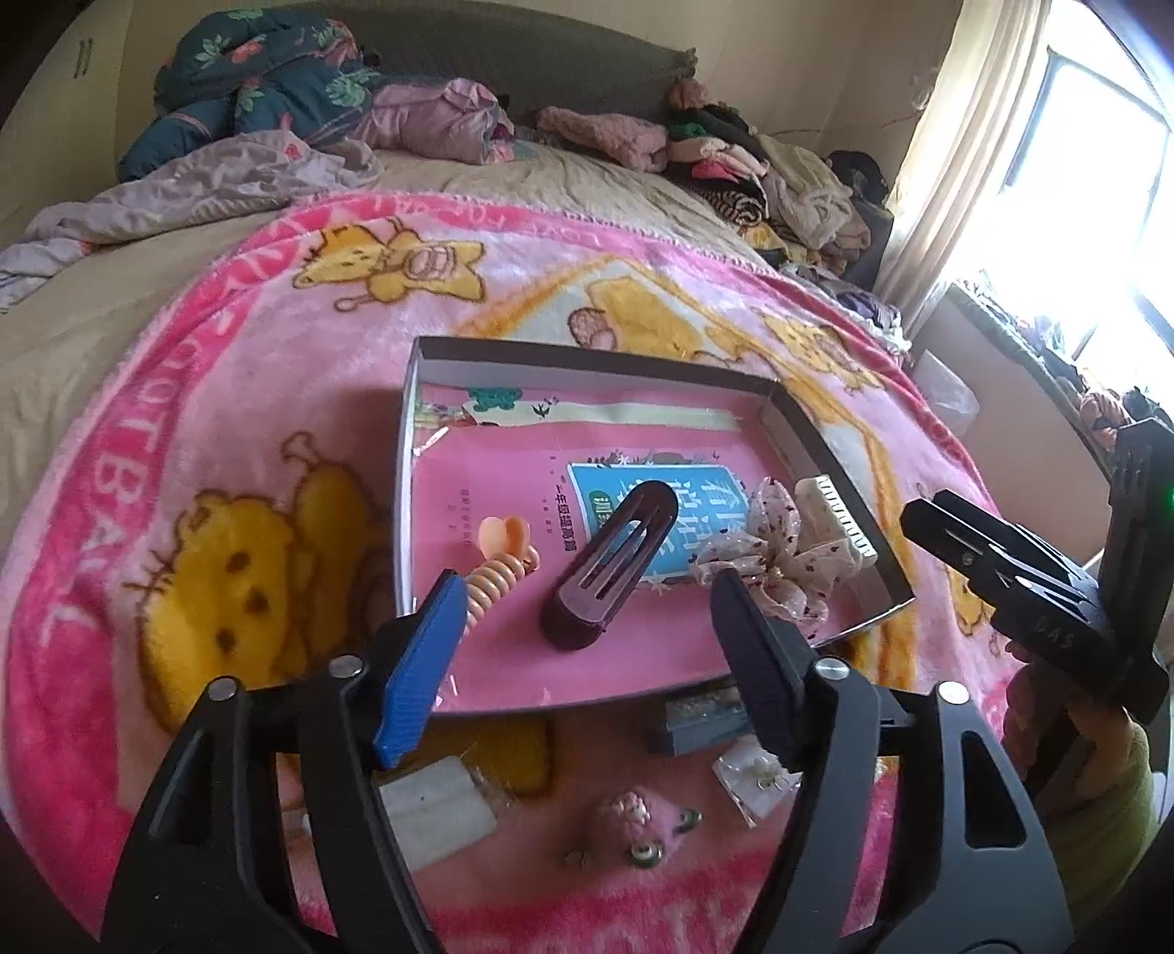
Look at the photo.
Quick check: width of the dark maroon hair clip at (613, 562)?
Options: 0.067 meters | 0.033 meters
0.033 meters
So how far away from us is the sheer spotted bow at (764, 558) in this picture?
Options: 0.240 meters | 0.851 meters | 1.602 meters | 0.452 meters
0.240 meters
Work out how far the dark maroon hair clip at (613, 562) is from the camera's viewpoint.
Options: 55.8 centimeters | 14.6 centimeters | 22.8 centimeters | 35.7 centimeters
22.8 centimeters
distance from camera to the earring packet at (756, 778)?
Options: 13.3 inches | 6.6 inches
6.6 inches
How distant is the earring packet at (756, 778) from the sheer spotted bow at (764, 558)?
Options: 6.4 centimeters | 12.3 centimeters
12.3 centimeters
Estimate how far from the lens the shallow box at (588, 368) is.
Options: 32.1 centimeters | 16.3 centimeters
32.1 centimeters
